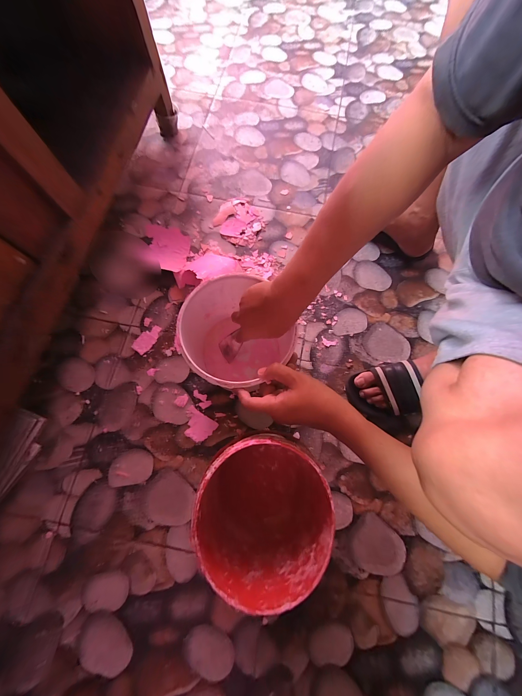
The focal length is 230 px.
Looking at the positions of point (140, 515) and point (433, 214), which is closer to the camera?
point (140, 515)

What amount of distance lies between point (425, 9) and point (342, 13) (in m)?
0.338

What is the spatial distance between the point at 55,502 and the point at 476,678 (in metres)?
0.811

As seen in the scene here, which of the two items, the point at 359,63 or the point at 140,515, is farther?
the point at 359,63

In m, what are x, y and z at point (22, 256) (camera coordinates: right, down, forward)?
(-0.385, -0.147, 0.377)

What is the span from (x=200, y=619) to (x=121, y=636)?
133mm

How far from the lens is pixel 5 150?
0.320 m

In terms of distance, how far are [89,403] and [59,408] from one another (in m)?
0.060

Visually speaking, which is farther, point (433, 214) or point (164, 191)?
point (164, 191)

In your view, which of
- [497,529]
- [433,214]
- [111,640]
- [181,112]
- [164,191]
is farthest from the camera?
[181,112]

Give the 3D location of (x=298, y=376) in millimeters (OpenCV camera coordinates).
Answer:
(49, 37, 301)

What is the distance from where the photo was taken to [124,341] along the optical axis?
1.742ft

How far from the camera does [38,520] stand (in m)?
0.436

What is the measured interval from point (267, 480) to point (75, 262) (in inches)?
22.29

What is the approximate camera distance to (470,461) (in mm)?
151

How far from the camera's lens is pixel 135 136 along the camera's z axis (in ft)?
1.817

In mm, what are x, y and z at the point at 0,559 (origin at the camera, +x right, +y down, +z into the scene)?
(-467, 379, 418)

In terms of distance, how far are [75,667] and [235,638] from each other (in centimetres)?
26.8

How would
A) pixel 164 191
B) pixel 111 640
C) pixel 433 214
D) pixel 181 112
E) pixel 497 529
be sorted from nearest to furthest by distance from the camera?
pixel 497 529
pixel 111 640
pixel 433 214
pixel 164 191
pixel 181 112

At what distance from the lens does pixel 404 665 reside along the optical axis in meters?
0.395

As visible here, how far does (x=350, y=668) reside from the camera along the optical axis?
0.387 metres

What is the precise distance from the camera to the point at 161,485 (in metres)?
0.455

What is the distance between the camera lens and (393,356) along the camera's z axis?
535mm
